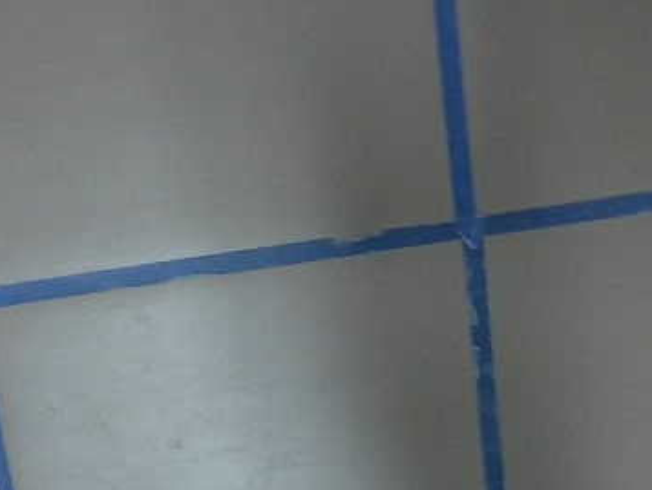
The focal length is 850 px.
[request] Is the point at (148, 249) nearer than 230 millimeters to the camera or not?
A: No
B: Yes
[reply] A
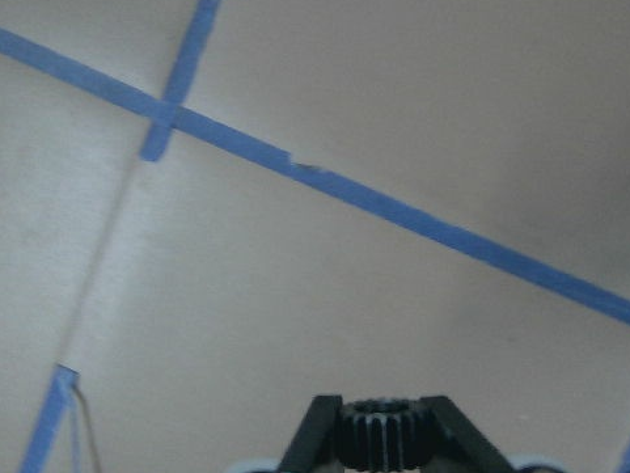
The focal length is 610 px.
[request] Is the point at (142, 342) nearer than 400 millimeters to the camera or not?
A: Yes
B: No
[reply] A
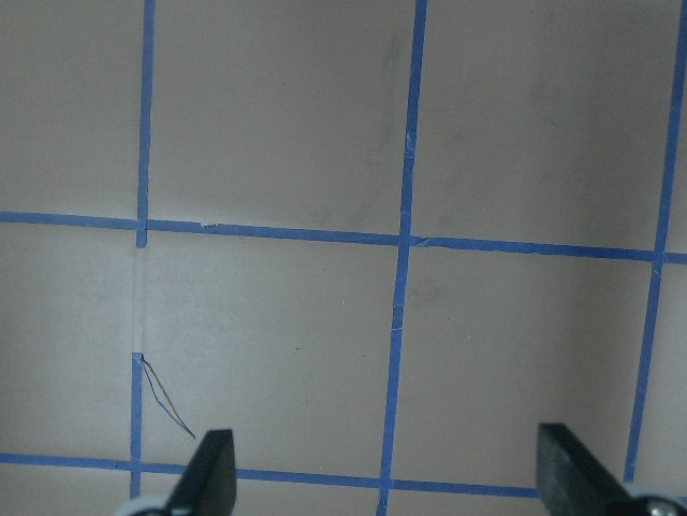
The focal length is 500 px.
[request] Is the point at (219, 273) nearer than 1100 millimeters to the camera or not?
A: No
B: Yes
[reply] B
